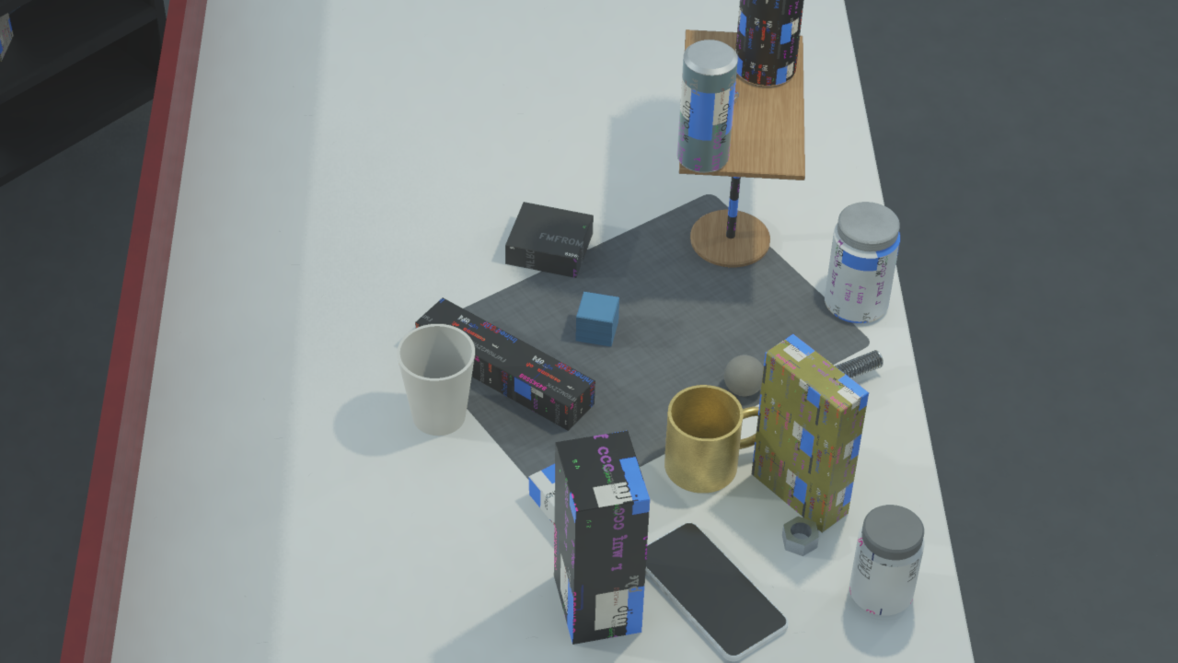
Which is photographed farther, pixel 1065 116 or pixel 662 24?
pixel 1065 116

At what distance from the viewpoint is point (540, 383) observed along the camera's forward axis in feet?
7.025

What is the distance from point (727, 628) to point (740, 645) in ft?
0.074

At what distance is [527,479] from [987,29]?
77.06 inches

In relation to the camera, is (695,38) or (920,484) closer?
(920,484)

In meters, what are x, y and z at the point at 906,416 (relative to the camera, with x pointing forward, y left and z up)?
(2.171, -0.328, -0.088)

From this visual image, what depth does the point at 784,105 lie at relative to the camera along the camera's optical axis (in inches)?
86.39

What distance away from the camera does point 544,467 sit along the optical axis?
211.4cm

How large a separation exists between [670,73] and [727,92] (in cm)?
51.2

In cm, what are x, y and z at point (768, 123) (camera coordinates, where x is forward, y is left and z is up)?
(217.3, -18.5, 21.5)

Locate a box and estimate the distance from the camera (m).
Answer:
(549,239), 2.299 m

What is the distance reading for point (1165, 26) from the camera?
12.395 ft

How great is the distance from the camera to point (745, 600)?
199.4cm

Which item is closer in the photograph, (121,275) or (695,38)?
(695,38)

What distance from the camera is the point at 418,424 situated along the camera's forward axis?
214.0 cm

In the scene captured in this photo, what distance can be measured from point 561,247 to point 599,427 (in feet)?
0.787

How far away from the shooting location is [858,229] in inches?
85.99

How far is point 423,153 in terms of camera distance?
8.006 ft

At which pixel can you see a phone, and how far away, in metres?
(712, 592), 2.000 metres
